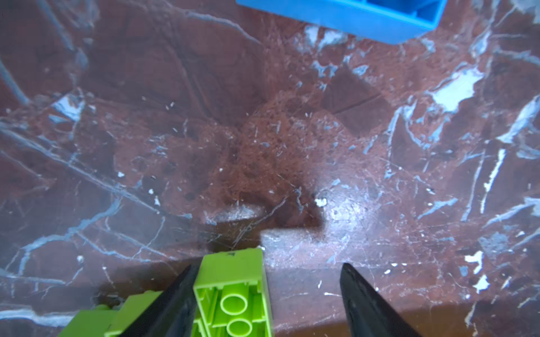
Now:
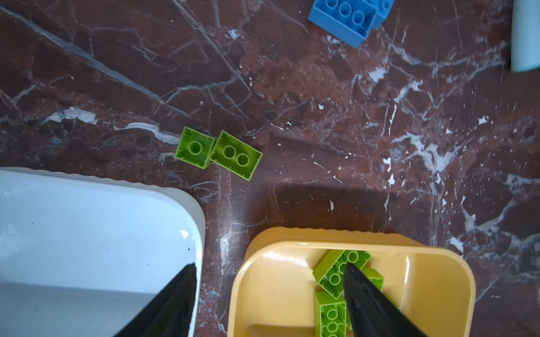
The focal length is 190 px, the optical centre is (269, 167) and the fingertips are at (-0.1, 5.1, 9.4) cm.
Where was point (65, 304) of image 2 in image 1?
out of view
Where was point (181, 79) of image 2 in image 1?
[19, 231]
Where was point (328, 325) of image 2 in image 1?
out of view
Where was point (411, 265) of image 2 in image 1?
out of view
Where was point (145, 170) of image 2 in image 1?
out of view
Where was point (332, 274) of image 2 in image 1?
out of view
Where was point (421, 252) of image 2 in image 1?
out of view
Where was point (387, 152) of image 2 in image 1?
[474, 244]
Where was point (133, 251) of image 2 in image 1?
out of view
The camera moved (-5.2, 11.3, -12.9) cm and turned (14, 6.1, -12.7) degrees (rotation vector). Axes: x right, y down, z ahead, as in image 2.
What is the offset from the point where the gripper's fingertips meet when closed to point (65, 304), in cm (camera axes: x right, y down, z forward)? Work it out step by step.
In image 1: out of view, so can't triangulate
Depth ≈ 20.9 cm
Right of the camera ≈ -22.5 cm
Down from the camera ≈ 14.2 cm
Offset = (right, down, depth) − fingertips = (-22.5, 14.2, 20.9) − (-0.1, 5.1, 9.4) = (-22.4, 9.1, 11.5) cm
Would closing now pinch that exact spot? no
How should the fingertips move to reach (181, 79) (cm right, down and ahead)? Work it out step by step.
In image 1: (19, 231)
Lens distortion: small
With the camera's turn undone = (19, 231) rotated by (-14, -6.1, 12.7) degrees = (-91, 226)
Parallax in x = -91 − 181 = -272 px
Pixels from centre = -91 − 269 = -360 px
Depth = (focal length × move right − pixels from centre × move ahead) / parallax = (190 × (-5.2) − (-360) × (-12.9)) / (-272) = (-988 − 4644) / (-272) = -5632 / (-272) = 20.7 cm
Right of the camera ≈ -9.5 cm
Down from the camera ≈ -9.0 cm
Offset = (right, down, depth) − fingertips = (-9.5, -9.0, 20.7) − (-0.1, 5.1, 9.4) = (-9.4, -14.1, 11.3) cm
Would closing now pinch that exact spot? no
